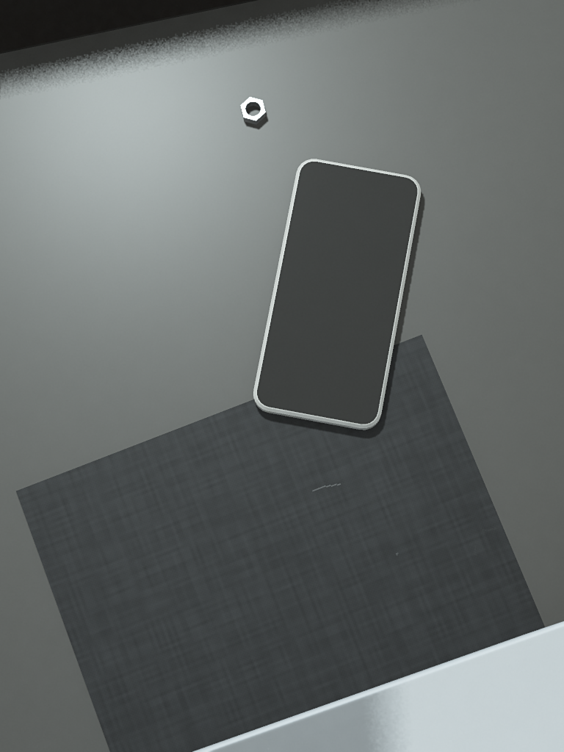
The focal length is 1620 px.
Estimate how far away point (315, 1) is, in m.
0.948
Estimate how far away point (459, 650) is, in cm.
87.0
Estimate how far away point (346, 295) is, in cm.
90.2
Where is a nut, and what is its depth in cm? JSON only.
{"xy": [255, 103], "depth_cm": 93.1}
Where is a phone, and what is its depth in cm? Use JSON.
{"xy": [337, 294], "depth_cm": 90.2}
